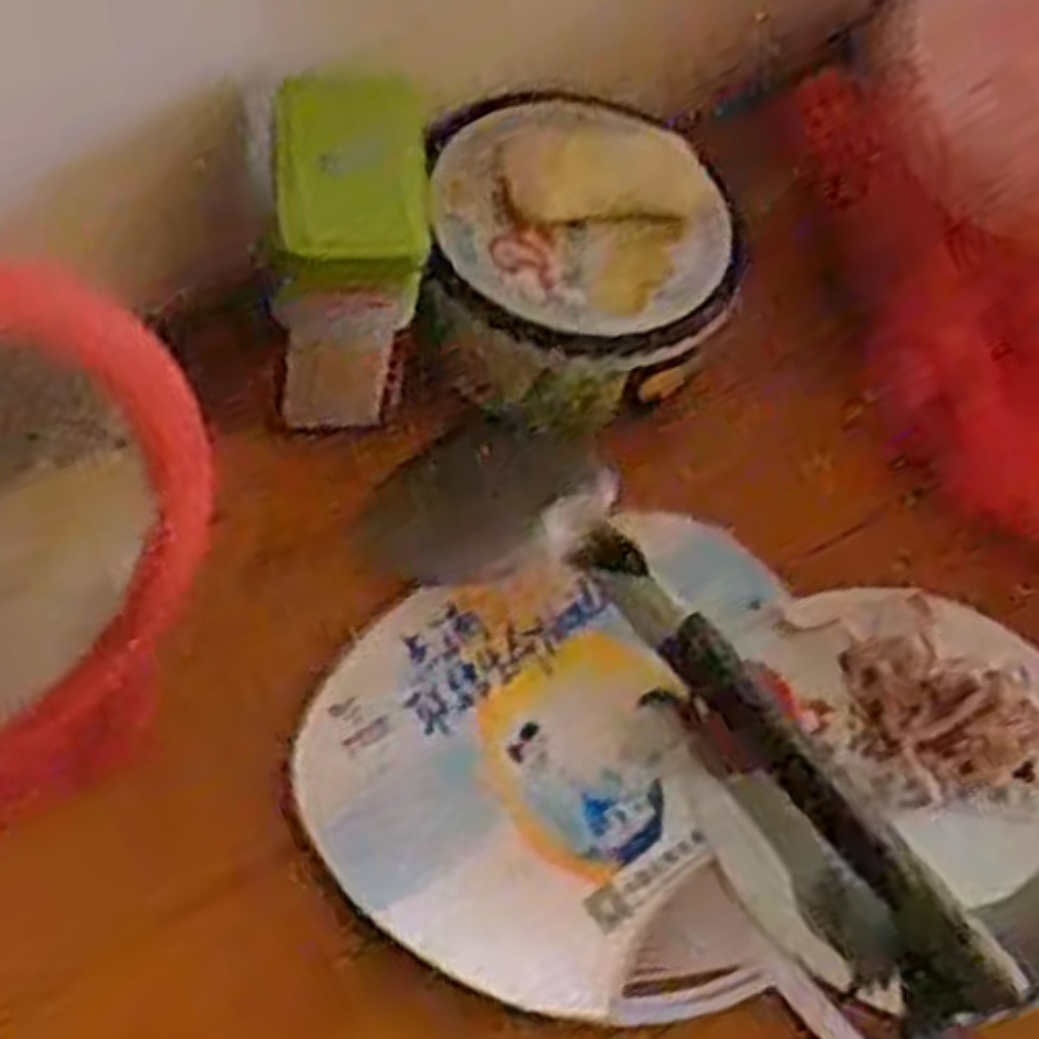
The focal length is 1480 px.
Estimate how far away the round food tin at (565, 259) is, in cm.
65.2
